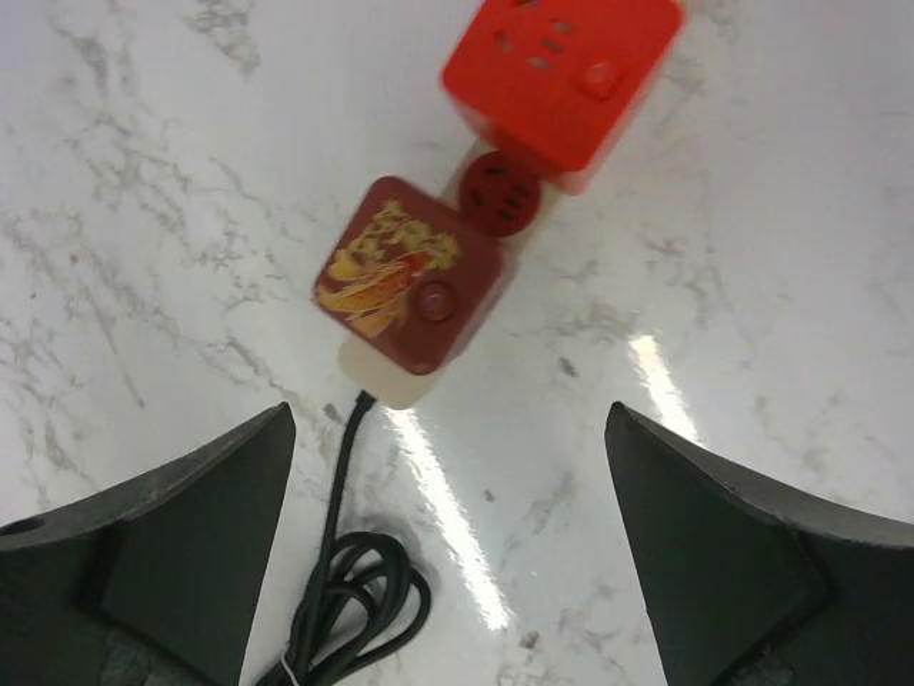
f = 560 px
Where does the brighter red socket block seen at [547, 77] sit, left or right, with respect to the gripper? right
50 mm forward along the gripper axis — would that still leave it short of the brighter red socket block seen at [547, 77]? Write 1 for yes and 0 for no. 1
